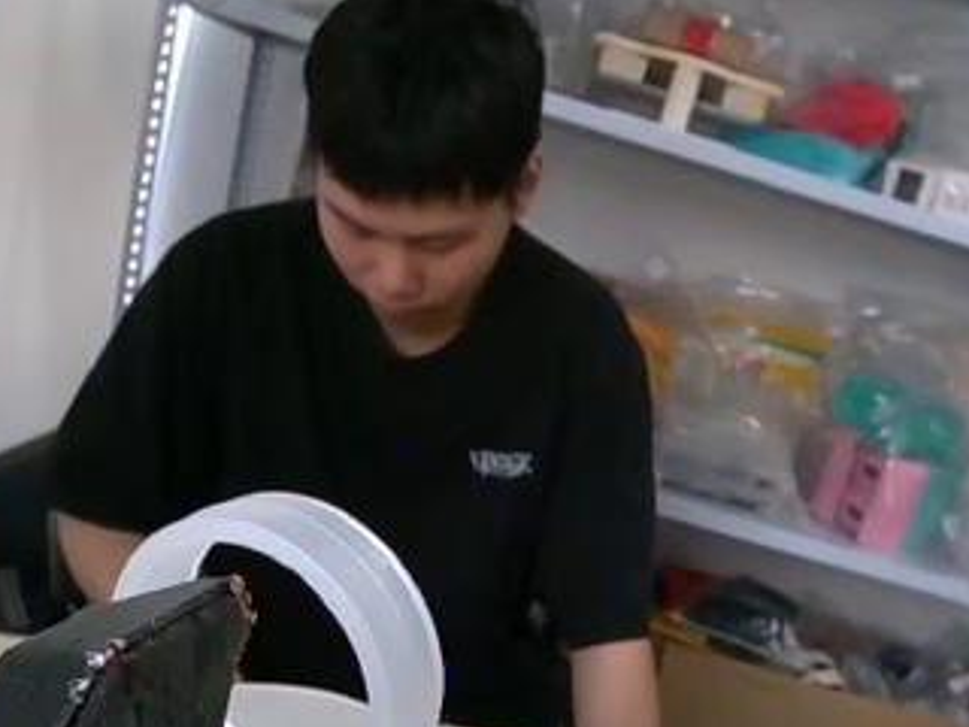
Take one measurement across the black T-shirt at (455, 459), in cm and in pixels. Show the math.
Real span: about 48.3 cm
Opposite edges: (143, 292), (650, 563)
Apparent span = sqrt((650 - 143)^2 + (563 - 292)^2) = 575 px
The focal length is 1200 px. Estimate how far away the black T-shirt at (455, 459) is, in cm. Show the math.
Distance = focal length * real span / apparent span = 1200 * 48.3 / 575 = 100.8 cm
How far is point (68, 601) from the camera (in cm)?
103.1
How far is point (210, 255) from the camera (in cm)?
97.0
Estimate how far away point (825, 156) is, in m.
1.60
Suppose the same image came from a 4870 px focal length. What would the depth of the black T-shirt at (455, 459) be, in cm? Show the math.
Distance = focal length * real span / apparent span = 4870 * 48.3 / 575 = 409.1 cm
